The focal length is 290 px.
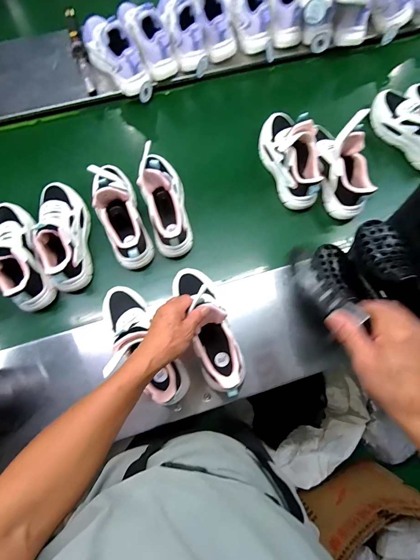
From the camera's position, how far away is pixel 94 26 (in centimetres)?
72.6

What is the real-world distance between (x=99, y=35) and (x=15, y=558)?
0.903m

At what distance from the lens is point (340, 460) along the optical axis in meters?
1.061

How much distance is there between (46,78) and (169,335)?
2.601ft

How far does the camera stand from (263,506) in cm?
28.4

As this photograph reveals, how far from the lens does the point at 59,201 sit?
2.045 feet

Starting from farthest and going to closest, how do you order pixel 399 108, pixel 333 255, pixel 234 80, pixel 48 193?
pixel 234 80 → pixel 399 108 → pixel 48 193 → pixel 333 255

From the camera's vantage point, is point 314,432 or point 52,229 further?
point 314,432

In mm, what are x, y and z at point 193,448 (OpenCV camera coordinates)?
(-25, 251, 425)

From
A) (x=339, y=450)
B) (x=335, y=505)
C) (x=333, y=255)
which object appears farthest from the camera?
(x=339, y=450)

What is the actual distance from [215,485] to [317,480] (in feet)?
3.165

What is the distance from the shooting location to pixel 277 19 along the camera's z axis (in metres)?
0.759

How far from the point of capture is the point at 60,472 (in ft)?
0.994

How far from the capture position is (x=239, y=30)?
76.0 cm

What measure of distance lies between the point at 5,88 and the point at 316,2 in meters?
0.787

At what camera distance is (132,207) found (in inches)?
23.79

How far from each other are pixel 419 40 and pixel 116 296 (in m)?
1.106

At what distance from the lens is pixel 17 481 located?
28.0 centimetres

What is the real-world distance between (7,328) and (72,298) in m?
0.152

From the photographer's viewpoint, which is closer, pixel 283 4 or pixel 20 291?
pixel 20 291

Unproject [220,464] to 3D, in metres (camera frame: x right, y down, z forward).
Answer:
(0.014, 0.249, 0.385)

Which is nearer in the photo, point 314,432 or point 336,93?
point 336,93

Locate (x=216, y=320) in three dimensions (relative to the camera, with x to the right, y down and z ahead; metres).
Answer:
(0.012, 0.072, 0.514)
